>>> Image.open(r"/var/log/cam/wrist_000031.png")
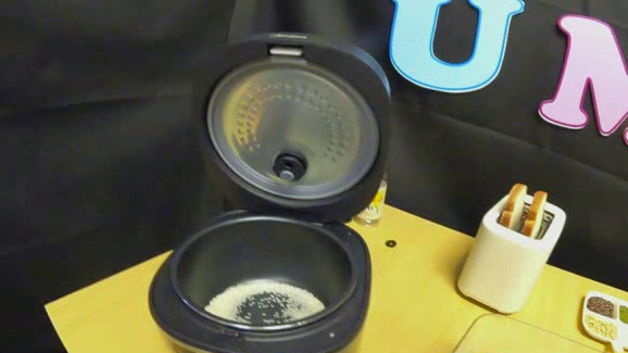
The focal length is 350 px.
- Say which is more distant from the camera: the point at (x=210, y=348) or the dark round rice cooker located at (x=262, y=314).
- The dark round rice cooker located at (x=262, y=314), I'd say.
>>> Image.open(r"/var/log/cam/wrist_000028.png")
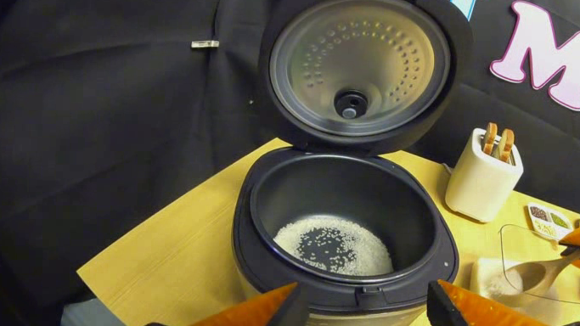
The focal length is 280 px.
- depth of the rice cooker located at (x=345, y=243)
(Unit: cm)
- 34.7 cm.
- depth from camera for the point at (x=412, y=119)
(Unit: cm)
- It's 32.0 cm away.
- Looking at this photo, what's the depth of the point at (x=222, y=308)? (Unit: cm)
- Its depth is about 29.0 cm.
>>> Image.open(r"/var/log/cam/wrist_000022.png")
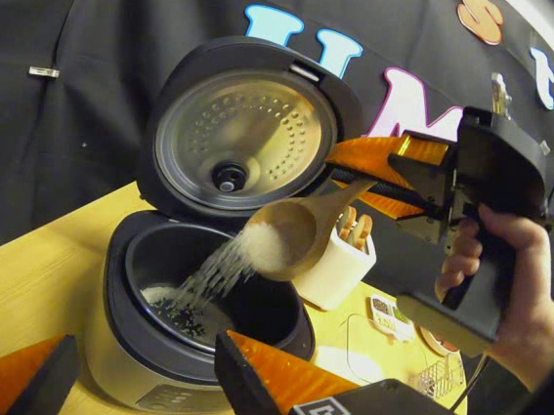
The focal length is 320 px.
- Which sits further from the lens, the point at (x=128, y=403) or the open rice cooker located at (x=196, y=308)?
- The open rice cooker located at (x=196, y=308) is the farther one.
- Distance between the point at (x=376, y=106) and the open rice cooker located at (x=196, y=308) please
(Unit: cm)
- It's about 73.1 cm.
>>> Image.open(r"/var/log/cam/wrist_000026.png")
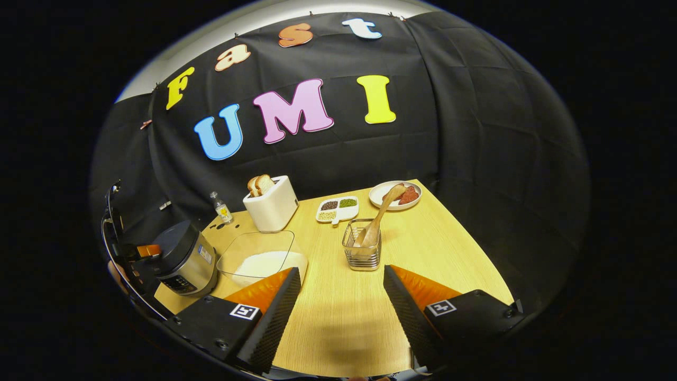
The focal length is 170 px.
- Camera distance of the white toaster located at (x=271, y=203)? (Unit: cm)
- 55.0 cm.
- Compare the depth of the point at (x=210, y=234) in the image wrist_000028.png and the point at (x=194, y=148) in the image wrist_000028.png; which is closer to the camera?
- That's the point at (x=210, y=234) in the image wrist_000028.png.
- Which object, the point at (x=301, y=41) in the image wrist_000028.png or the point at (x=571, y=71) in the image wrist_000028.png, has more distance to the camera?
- The point at (x=571, y=71) in the image wrist_000028.png is further.
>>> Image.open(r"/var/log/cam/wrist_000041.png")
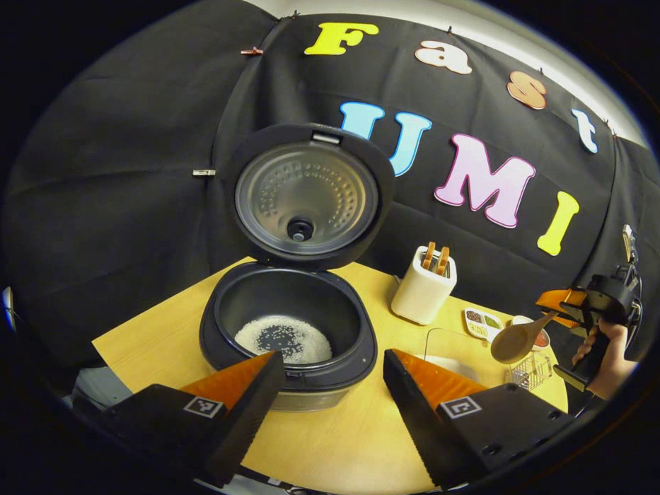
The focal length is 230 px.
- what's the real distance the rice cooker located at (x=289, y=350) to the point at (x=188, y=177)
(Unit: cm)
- Around 81.2 cm.
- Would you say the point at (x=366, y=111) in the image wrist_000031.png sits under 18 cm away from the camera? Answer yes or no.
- no
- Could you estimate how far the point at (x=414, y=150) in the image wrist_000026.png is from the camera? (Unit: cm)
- 85.9 cm from the camera.
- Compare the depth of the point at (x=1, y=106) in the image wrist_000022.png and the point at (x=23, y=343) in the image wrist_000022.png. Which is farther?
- The point at (x=1, y=106) in the image wrist_000022.png is more distant.
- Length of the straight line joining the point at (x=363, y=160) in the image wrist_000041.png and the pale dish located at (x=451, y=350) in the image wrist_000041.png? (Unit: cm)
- About 52.0 cm apart.
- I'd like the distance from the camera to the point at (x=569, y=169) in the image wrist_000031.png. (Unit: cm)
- That's 61.3 cm.
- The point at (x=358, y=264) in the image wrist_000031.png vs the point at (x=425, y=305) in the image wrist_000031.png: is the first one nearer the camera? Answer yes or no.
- yes
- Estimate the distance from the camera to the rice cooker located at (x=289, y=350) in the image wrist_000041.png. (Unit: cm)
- Roughly 32.6 cm.
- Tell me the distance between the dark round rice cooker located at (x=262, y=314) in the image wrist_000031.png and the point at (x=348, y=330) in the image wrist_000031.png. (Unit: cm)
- The distance is about 16.3 cm.
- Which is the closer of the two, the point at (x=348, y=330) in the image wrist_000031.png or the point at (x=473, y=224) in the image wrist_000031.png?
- The point at (x=348, y=330) in the image wrist_000031.png, by the look of it.
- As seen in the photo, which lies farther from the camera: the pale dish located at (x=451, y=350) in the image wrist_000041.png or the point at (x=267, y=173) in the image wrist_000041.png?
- That's the pale dish located at (x=451, y=350) in the image wrist_000041.png.
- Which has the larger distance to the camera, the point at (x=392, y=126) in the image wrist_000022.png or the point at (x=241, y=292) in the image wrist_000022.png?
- The point at (x=392, y=126) in the image wrist_000022.png.
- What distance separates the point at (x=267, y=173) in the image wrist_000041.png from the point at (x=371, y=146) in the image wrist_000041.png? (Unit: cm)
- About 13.8 cm apart.
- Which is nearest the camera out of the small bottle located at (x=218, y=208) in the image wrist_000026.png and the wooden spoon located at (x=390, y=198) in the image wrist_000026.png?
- That's the wooden spoon.
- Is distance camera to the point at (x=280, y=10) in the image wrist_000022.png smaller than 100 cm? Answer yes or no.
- yes
